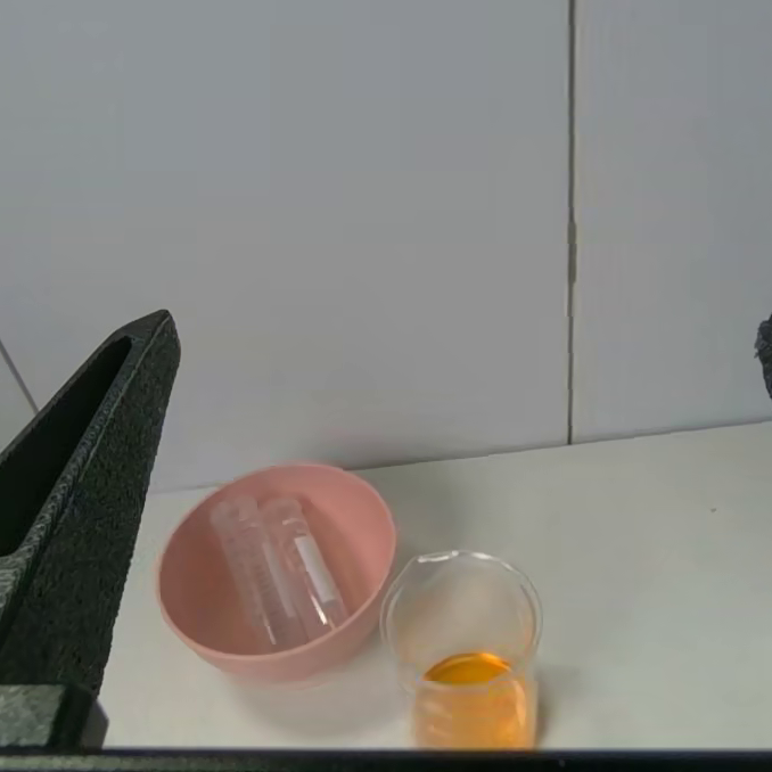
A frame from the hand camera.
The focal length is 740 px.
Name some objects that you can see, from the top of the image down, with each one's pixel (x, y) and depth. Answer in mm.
- pink bowl: [354, 530], 517 mm
- clear plastic tube: [268, 596], 508 mm
- clear plastic tube: [320, 606], 500 mm

